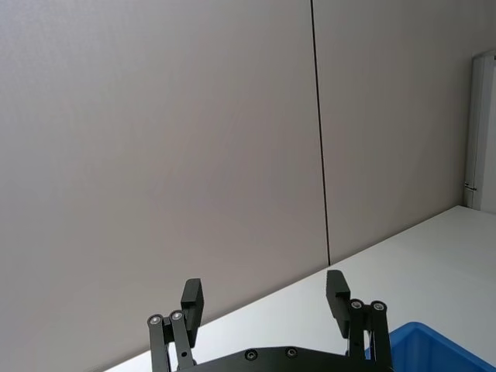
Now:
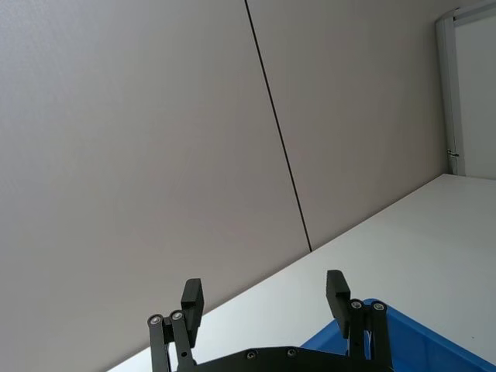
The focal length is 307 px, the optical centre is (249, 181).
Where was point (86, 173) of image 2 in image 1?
[132, 154]
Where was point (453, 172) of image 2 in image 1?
[468, 205]
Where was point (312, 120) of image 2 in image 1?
[351, 134]
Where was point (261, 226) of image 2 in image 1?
[288, 233]
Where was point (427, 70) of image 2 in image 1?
[459, 103]
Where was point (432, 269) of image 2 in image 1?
[457, 298]
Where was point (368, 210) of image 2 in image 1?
[386, 231]
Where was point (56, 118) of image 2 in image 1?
[113, 91]
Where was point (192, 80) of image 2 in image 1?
[250, 76]
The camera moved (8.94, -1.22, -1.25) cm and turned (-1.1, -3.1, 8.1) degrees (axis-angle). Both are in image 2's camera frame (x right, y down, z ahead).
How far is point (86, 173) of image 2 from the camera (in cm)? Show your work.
In image 1: (132, 154)
Lens distortion: small
Without the rotation = (132, 154) rotated by (1.1, 3.1, -8.1) degrees = (147, 164)
Disparity in x = 147 - 86 = 61 px
Pixels from centre = 147 - 249 = -102 px
Depth = (focal length * move right - pixels from centre * move ahead) / disparity = (307 * 8.94 - (-102) * (-1.25)) / 61 = (2744.58 - 127.5) / 61 = 2617.08 / 61 = 42.9 cm
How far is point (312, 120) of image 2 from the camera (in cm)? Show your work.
In image 1: (351, 134)
Lens distortion: small
Without the rotation = (351, 134) rotated by (1.1, 3.1, -8.1) degrees = (362, 112)
Disparity in x = 362 - 312 = 50 px
Pixels from centre = 362 - 249 = 113 px
Depth = (focal length * move right - pixels from centre * move ahead) / disparity = (307 * 8.94 - 113 * (-1.25)) / 50 = (2744.58 - (-141.25)) / 50 = 2885.83 / 50 = 57.7 cm
